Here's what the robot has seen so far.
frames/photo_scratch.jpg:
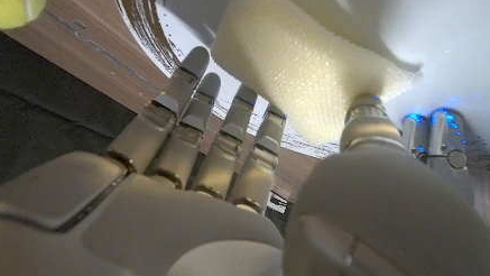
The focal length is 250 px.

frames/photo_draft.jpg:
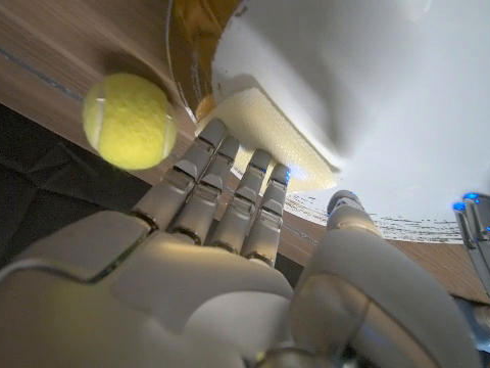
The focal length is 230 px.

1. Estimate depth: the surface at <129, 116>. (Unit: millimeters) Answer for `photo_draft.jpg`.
139 millimetres.
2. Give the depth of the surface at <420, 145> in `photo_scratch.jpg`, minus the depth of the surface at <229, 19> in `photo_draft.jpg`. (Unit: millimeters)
36 millimetres.
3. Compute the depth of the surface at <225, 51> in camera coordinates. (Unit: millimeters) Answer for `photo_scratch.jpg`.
126 millimetres.
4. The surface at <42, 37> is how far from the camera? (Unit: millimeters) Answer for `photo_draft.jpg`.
168 millimetres.
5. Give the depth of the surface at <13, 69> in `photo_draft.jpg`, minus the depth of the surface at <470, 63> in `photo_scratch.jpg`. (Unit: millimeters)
112 millimetres.
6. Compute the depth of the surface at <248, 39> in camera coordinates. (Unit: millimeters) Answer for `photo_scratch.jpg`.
118 millimetres.
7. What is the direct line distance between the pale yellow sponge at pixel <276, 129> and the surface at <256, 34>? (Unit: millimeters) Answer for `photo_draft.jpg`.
44 millimetres.
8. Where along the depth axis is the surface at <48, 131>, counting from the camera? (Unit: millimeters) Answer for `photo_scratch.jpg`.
453 millimetres.
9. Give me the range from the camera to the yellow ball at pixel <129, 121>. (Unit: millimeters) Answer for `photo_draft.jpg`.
139 millimetres.
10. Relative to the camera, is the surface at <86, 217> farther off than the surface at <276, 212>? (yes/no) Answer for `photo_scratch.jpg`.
No.
